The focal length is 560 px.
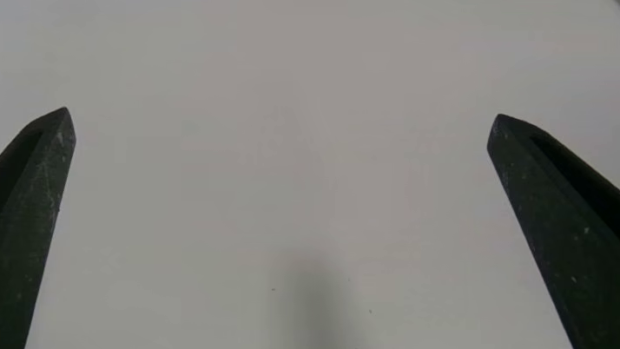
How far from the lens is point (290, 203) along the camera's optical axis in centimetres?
21.9

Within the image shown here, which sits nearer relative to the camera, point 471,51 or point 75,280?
point 75,280

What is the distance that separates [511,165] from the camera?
0.397 ft

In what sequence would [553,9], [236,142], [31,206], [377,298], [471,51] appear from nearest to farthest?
[31,206] → [377,298] → [236,142] → [471,51] → [553,9]

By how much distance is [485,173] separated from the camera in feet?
0.751

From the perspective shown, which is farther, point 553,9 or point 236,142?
point 553,9

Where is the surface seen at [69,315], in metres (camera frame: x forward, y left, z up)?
(0.187, 0.083, -0.049)

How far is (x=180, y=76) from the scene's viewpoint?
10.72 inches

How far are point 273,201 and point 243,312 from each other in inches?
1.90

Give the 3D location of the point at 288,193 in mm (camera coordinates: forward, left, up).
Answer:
(223, 9, -7)

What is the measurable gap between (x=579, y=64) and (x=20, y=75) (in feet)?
0.904

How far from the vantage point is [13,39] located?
29.9cm

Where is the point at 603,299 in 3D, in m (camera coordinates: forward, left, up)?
(0.092, -0.044, -0.019)

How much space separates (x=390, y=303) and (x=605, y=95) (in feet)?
0.470

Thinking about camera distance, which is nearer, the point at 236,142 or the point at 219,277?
the point at 219,277

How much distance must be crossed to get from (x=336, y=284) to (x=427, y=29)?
0.157m

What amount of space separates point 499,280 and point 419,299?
0.091 feet

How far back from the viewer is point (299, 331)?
18.5 cm

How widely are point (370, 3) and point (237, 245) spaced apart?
0.562 ft

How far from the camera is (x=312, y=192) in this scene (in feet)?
0.732

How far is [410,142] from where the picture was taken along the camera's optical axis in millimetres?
240

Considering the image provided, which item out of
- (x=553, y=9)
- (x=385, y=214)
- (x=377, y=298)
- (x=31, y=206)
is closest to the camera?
(x=31, y=206)

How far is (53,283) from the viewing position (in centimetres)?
19.5
